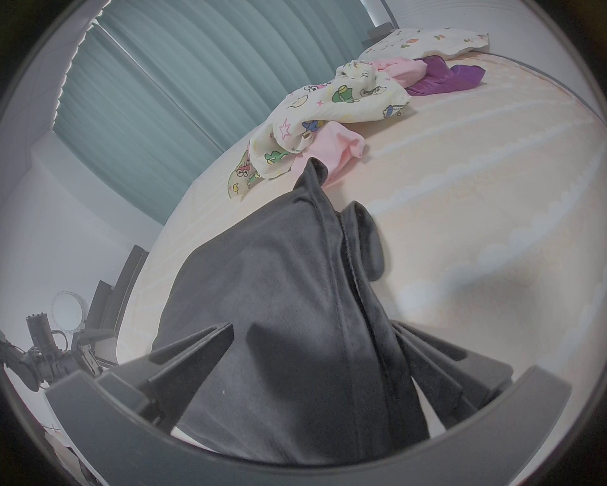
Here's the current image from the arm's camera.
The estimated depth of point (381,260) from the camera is 0.101 metres.
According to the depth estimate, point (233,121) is 1.170 metres from the camera.
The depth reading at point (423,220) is 0.103 metres.
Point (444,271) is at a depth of 0.080 metres.
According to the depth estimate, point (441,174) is 0.110 metres from the camera.
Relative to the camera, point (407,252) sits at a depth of 0.100 metres.
